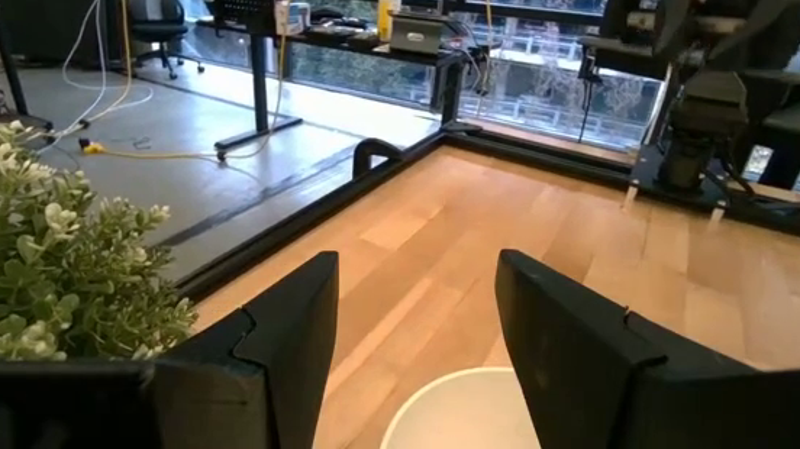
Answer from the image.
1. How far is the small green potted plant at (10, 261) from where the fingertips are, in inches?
6.3 in in a straight line.
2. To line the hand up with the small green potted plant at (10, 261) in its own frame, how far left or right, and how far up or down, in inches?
You'd move 5.8 in to the left and 1.1 in down.
